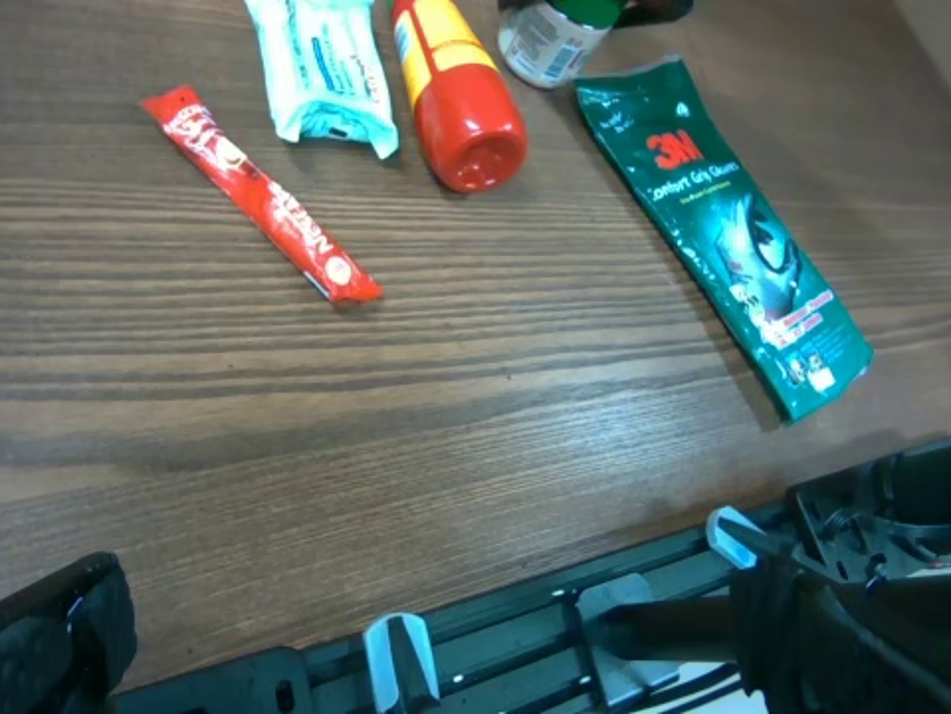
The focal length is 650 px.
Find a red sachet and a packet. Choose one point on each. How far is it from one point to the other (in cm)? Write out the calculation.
Red sachet: pixel (270, 207), depth ~ 33.0 cm
Packet: pixel (789, 324), depth ~ 45.6 cm
Difference across the image ~ 34.0 cm
Depth difference = 45.6 - 33.0 = 12.6 cm
Total distance = sqrt(difference across the image**2 + depth difference**2) = sqrt(34.0**2 + 12.6**2) = 36.3 cm
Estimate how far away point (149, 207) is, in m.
0.320
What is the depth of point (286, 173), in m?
0.360
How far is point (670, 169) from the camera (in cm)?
47.4
